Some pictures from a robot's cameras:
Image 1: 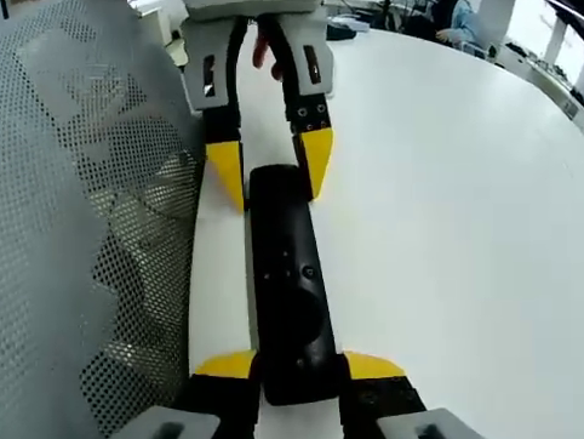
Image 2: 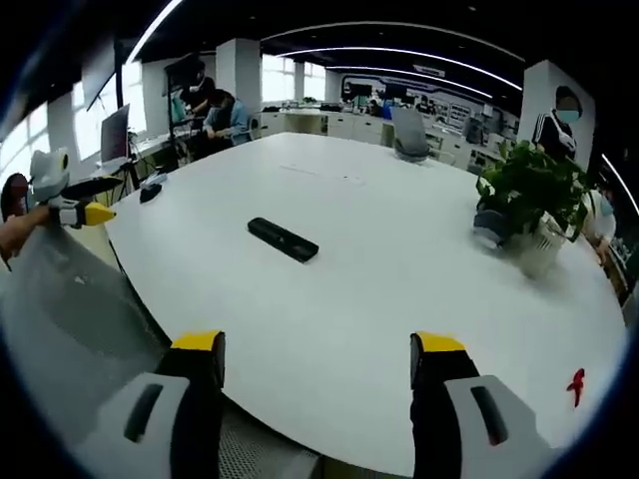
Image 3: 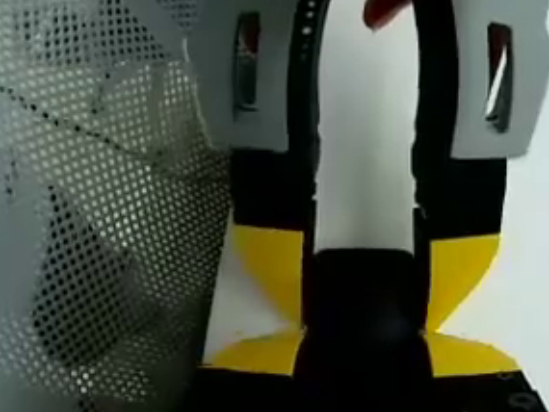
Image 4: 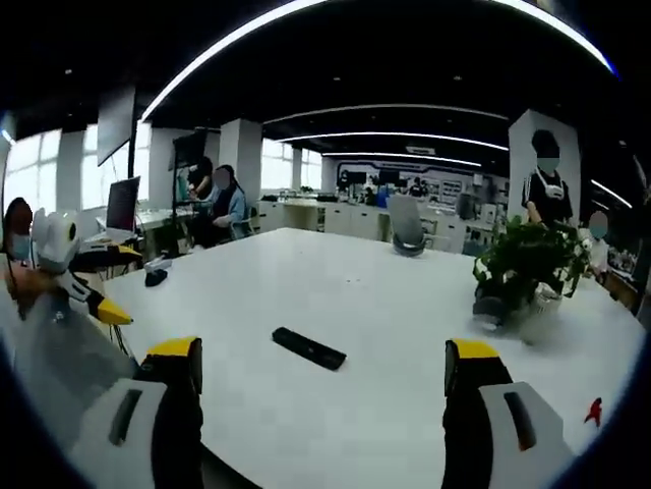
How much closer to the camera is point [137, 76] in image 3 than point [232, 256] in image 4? 69.4 centimetres.
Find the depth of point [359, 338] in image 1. 12.4 centimetres.
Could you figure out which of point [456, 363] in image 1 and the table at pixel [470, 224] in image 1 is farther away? The table at pixel [470, 224] in image 1.
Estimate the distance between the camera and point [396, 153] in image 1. 21.2 centimetres.
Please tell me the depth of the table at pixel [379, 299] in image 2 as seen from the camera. 27.7 centimetres.
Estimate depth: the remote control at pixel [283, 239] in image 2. 36.0 centimetres.
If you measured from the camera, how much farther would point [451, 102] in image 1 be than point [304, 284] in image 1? 16.5 centimetres.
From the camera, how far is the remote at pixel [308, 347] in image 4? 36.2 centimetres.
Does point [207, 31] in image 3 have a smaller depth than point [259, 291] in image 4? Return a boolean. True
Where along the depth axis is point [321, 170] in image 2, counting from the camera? 66.3 centimetres.
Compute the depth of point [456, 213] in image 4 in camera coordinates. 268.5 centimetres.
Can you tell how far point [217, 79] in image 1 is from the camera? 13.0 centimetres.
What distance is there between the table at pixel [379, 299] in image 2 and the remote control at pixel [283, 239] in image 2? 18.8 centimetres.
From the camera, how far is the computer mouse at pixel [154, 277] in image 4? 54.2 centimetres.
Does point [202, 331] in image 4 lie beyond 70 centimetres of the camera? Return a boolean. False
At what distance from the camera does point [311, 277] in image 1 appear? 13.2 centimetres.
